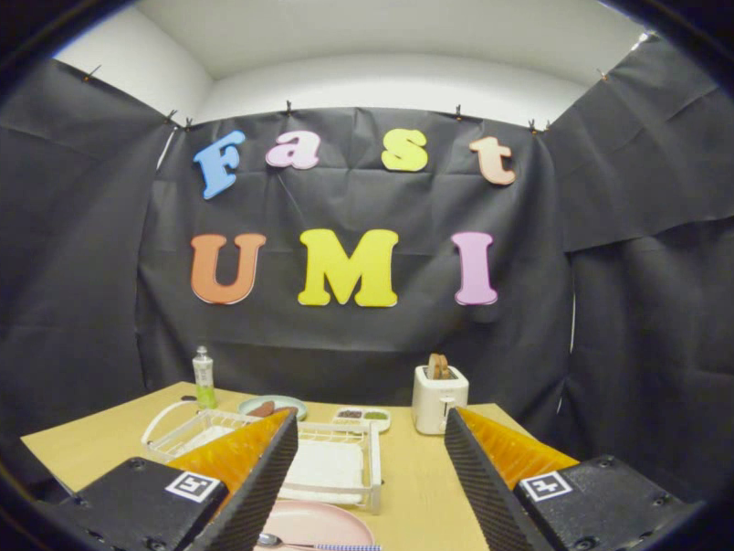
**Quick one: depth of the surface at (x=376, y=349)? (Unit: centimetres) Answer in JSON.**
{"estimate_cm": 96.3}

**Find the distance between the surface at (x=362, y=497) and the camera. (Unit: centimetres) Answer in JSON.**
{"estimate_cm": 32.3}

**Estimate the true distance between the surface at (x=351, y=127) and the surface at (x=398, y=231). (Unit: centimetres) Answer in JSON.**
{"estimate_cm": 58.1}

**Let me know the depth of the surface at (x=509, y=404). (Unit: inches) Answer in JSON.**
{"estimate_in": 36.0}

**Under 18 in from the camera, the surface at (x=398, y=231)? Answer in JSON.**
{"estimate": false}

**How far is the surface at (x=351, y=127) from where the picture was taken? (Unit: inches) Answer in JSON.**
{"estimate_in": 43.6}

